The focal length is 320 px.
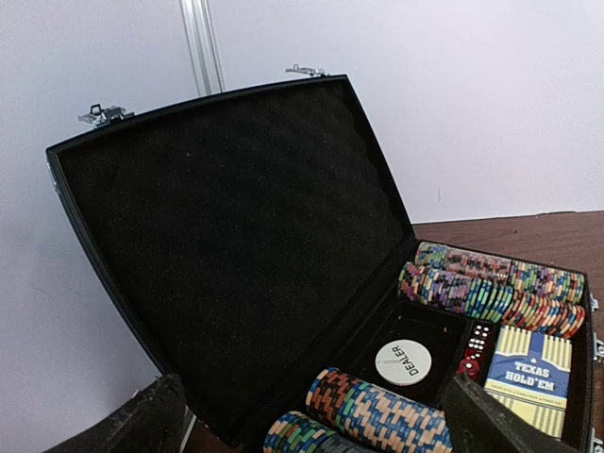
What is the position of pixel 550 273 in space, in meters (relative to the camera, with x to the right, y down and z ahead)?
(0.230, 0.035, 0.245)

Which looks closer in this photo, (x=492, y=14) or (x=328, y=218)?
(x=328, y=218)

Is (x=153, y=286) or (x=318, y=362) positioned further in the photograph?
(x=318, y=362)

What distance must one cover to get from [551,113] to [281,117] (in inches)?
16.30

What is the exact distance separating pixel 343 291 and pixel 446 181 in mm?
280

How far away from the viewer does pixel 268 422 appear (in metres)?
0.18

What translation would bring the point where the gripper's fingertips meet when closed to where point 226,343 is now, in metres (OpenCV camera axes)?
(-0.053, 0.014, 0.091)

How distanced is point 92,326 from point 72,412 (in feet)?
0.26

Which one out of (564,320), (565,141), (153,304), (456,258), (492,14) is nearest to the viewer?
(153,304)

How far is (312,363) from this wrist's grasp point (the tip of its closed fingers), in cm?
13.0

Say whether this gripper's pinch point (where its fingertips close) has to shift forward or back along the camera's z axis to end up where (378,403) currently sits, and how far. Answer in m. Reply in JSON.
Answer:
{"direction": "forward", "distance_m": 0.082}

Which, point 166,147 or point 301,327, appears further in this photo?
point 301,327

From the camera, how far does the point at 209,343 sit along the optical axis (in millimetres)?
177

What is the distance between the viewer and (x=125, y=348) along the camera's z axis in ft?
0.83

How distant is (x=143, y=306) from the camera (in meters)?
0.15

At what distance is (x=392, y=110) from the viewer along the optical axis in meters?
0.41

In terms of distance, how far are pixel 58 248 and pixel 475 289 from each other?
34.2 cm

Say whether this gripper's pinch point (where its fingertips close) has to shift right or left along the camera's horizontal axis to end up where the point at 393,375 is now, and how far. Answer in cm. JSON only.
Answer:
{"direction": "right", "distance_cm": 6.4}

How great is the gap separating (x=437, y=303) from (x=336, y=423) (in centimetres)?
14.8

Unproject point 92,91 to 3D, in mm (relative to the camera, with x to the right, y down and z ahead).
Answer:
(-181, -120, 202)

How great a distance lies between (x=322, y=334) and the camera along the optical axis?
239 mm

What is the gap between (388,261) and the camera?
0.31 metres

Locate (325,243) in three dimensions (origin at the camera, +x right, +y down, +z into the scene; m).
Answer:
(0.012, 0.006, 0.262)

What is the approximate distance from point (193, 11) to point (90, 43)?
0.22 meters

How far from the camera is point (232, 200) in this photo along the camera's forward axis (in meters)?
0.21

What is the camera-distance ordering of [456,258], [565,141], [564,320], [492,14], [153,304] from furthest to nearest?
[565,141] → [492,14] → [456,258] → [564,320] → [153,304]

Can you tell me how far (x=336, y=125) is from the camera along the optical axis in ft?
0.99
